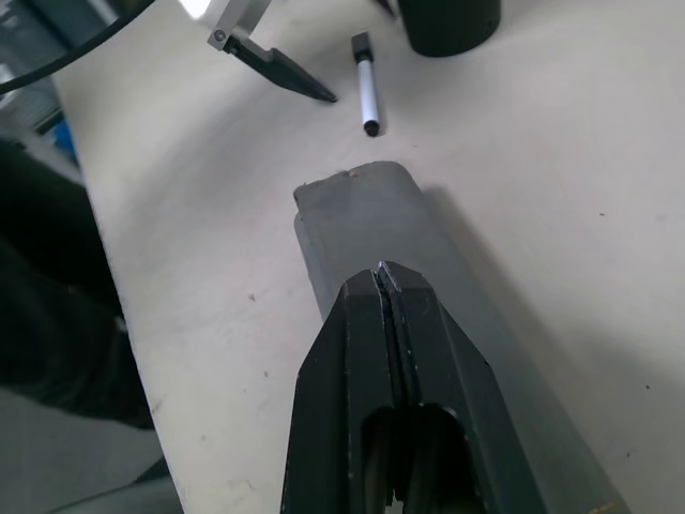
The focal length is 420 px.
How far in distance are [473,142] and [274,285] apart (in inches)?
4.25

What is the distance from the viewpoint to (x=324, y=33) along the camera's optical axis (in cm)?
27.4

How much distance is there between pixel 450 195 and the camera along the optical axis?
17.6 cm

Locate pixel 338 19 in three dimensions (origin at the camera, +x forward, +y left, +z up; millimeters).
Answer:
(275, -2, 156)

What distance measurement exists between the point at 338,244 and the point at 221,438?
9.0 centimetres

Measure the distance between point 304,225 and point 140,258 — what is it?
0.434 ft

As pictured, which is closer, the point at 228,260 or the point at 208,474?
the point at 208,474

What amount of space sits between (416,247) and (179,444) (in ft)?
0.410

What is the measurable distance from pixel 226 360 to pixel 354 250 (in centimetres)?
8.1

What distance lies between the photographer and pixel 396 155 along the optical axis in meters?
0.199

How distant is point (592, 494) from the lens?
9.7 cm

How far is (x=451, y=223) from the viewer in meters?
0.170

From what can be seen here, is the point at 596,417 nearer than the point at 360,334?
No

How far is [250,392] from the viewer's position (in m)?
0.170

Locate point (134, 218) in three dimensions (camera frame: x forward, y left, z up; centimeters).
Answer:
(26.8, 12.8, 2.5)

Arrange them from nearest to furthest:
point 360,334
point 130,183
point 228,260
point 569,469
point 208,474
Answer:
point 360,334
point 569,469
point 208,474
point 228,260
point 130,183

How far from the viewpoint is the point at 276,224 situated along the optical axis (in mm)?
211

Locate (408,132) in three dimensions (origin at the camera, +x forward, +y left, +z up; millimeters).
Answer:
(203, -35, 61)

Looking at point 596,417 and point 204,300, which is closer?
point 596,417

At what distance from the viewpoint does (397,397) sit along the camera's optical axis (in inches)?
2.45

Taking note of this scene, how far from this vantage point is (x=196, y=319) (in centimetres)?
20.4

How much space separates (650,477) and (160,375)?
185 millimetres

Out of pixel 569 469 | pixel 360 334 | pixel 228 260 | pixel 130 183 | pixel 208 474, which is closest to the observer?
pixel 360 334
